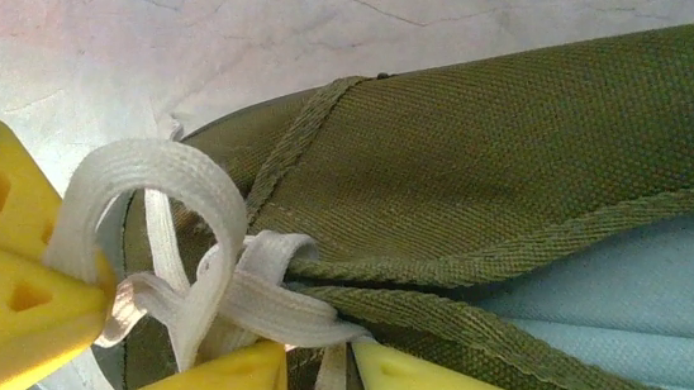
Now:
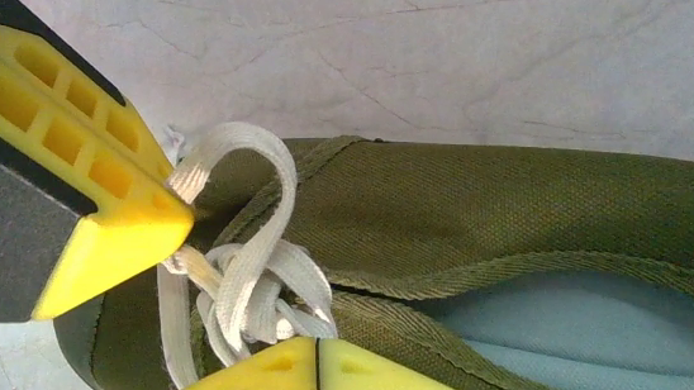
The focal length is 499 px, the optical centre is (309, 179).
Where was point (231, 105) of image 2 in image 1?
[218, 52]
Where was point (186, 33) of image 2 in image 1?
out of view
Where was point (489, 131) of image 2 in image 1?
[512, 6]
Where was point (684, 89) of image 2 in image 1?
out of view
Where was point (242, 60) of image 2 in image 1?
out of view
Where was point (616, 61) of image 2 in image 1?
out of view
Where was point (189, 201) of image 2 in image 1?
moved
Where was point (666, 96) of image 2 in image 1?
out of view
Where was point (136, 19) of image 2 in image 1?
out of view
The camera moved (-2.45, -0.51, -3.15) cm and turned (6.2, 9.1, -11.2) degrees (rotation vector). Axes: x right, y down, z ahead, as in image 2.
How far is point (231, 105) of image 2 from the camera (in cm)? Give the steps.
In image 1: (218, 52)
Lens distortion: small
With the camera's turn undone = (218, 52) rotated by (-6.2, -9.1, 11.2) degrees = (159, 81)
Parallax in x = 159 - 231 = -72 px
Pixels from centre = 159 - 309 = -150 px
Depth = (focal length · move right - pixels from centre · move ahead) / parallax = (499 · (-2.45) - (-150) · (-3.15)) / (-72) = (-1222.55 - 472.5) / (-72) = -1695.05 / (-72) = 23.5 cm
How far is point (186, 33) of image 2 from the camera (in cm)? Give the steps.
In image 1: out of view, so can't triangulate
Estimated depth ≈ 26.2 cm
